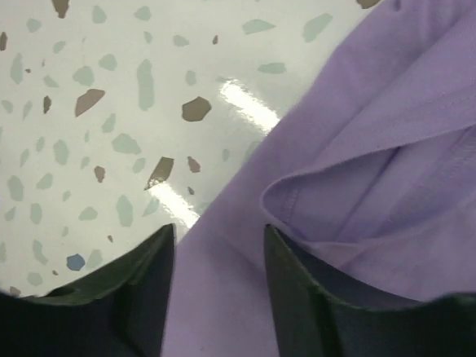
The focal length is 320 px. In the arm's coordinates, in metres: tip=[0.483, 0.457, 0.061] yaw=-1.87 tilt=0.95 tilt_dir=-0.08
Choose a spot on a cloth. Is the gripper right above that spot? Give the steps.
Cloth: pixel (364, 174)
Where the gripper would land: (236, 227)
Error right in the picture ≈ 0.067 m
Error up in the picture ≈ 0.028 m
Picture right, in the arm's axes = (cos(yaw), sin(yaw)) = (cos(-1.87), sin(-1.87)) = (-0.295, -0.956)
Picture up, in the arm's axes = (-sin(yaw), cos(yaw)) = (0.956, -0.295)
Move = error right * picture right + error up * picture up = 0.067 * (-0.295, -0.956) + 0.028 * (0.956, -0.295) = (0.007, -0.072) m
Target = tip + move = (0.483, 0.457) + (0.007, -0.072) = (0.490, 0.385) m
Length of the move = sqrt(0.007^2 + (-0.072)^2) = 0.072 m
Lined up (within 0.02 m)? 0.072 >= 0.02, so no
